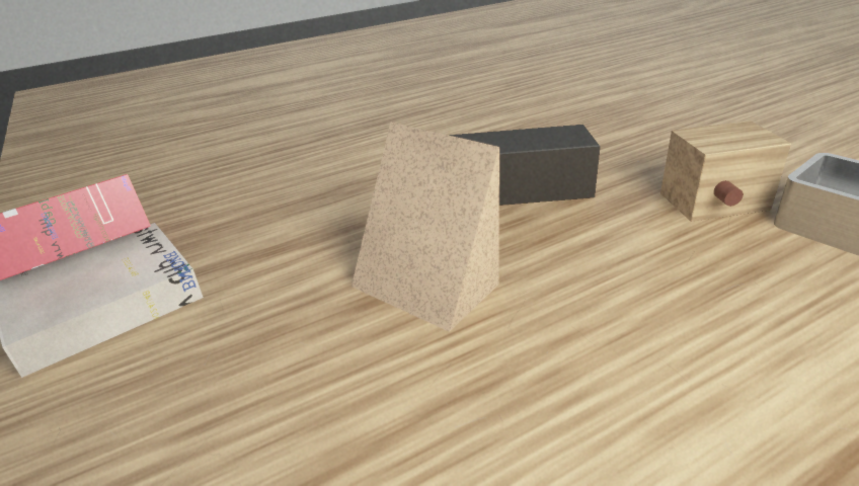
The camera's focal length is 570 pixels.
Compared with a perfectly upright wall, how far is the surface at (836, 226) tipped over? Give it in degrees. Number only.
0
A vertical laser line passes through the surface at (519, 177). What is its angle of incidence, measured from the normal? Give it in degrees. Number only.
90
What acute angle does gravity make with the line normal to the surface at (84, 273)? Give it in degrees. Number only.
0
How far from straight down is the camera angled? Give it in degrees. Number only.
57
